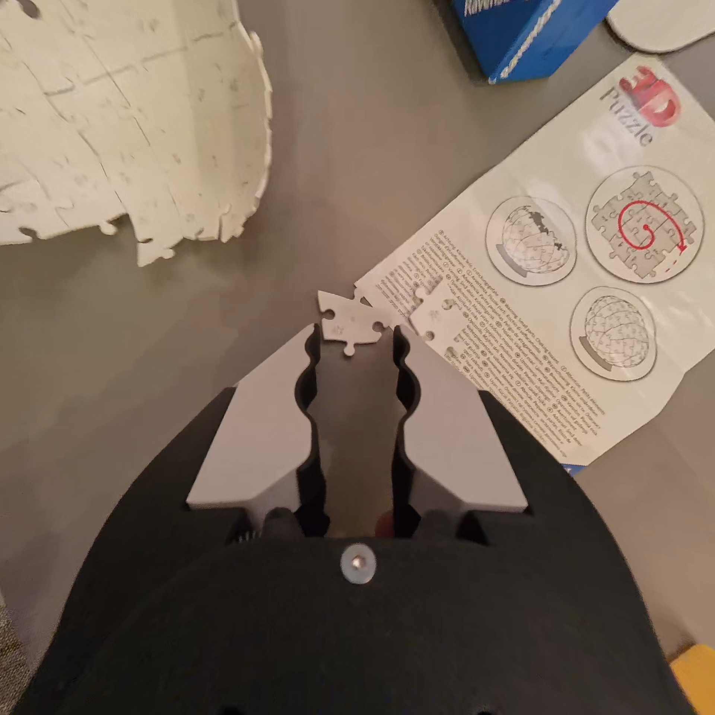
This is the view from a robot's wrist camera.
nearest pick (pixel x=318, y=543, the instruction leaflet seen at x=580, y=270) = pixel x=318, y=543
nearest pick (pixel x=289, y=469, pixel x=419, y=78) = pixel x=289, y=469
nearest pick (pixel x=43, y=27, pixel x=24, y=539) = pixel x=43, y=27
